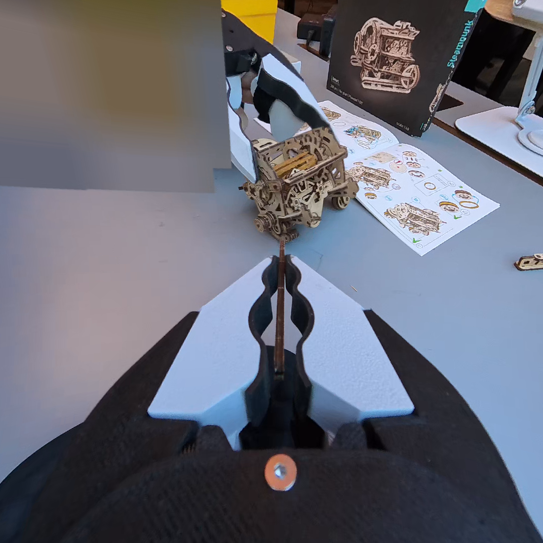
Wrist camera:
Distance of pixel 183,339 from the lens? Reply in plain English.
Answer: In camera coordinates, pixel 183,339 has a depth of 85 millimeters.
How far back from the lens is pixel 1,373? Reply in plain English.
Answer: The camera is separated from pixel 1,373 by 184 millimeters.
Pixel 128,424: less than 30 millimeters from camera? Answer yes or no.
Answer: No.
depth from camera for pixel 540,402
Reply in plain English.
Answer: Pixel 540,402 is at a depth of 174 millimeters.
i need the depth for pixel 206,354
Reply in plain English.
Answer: The scene depth at pixel 206,354 is 80 millimeters.
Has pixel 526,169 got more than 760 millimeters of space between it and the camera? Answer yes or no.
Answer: No.
